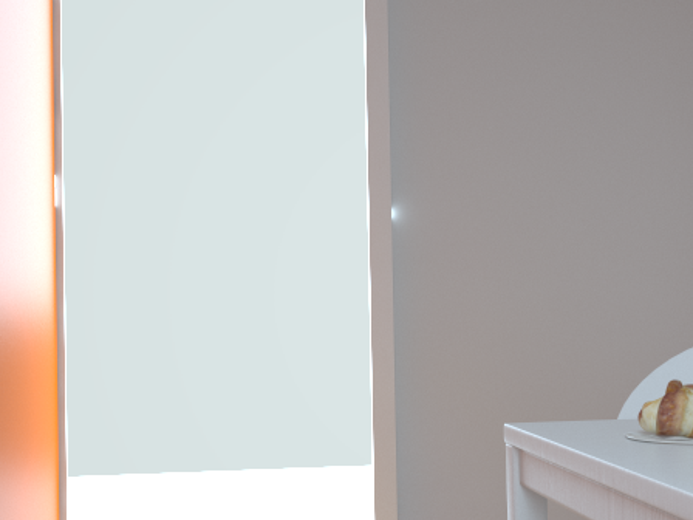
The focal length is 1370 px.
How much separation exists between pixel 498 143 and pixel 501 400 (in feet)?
2.45

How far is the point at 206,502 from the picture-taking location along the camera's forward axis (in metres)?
14.2

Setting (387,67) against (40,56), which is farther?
(387,67)

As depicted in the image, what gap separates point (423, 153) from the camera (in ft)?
13.0

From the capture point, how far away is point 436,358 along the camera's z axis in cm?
394

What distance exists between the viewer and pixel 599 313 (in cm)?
399

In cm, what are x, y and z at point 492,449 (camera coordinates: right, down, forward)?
(42, 55, 395)

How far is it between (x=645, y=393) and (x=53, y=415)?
2.15 metres

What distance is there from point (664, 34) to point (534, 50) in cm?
40

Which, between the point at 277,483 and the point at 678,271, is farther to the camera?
the point at 277,483

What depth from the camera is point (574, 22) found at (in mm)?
4017

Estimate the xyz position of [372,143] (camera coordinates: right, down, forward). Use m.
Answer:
(0.07, -0.33, 3.91)

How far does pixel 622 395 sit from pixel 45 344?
1.65 metres

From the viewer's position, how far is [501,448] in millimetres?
3949

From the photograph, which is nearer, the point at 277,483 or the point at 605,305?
the point at 605,305

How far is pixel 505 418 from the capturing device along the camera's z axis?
13.0ft

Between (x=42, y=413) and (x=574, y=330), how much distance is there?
59.9 inches

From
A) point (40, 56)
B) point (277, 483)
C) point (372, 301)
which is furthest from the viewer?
point (277, 483)

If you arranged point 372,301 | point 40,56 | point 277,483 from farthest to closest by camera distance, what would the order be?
point 277,483 → point 372,301 → point 40,56

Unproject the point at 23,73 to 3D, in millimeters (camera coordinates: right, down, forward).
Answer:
(-791, -458, 3413)

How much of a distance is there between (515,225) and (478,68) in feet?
1.53

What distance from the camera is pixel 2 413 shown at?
3.11 meters

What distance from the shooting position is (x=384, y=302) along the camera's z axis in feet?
12.8
